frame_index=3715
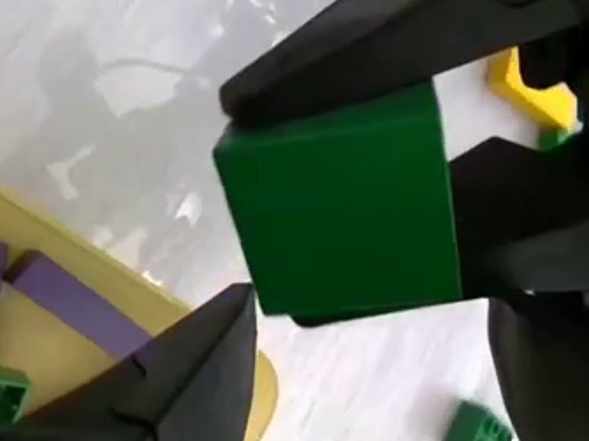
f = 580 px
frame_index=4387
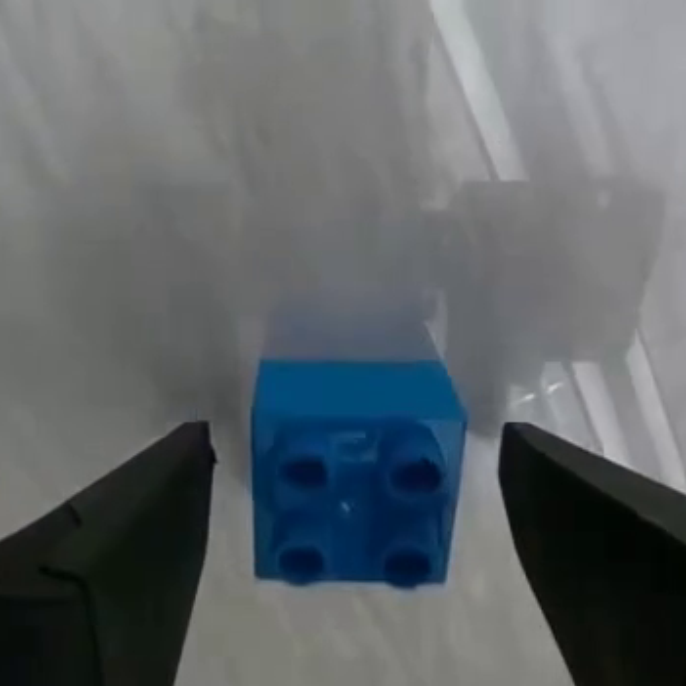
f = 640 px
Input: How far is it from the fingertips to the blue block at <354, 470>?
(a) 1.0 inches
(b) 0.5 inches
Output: b
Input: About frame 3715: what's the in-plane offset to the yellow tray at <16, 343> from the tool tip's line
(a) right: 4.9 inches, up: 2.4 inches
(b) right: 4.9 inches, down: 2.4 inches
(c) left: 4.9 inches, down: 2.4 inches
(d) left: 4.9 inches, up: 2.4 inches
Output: c
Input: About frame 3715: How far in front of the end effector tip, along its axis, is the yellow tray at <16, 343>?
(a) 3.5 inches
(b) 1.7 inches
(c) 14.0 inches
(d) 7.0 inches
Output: a
